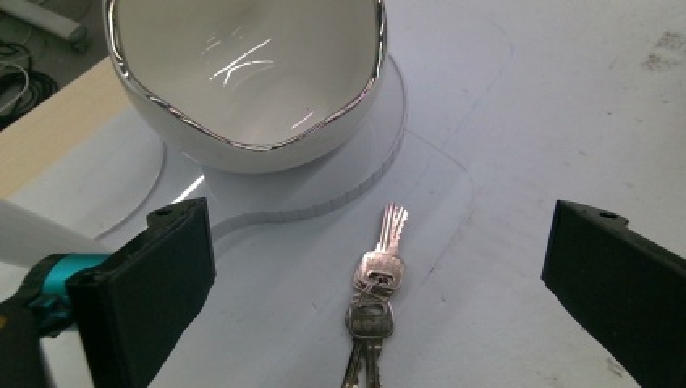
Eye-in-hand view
- Locate the keys with one point.
= [376, 280]
- If I'm looking through this camera, how far away is the bowl at pixel [249, 73]? Give it in metres. Just the number.
= 0.232
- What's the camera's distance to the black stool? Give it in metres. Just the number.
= Not found
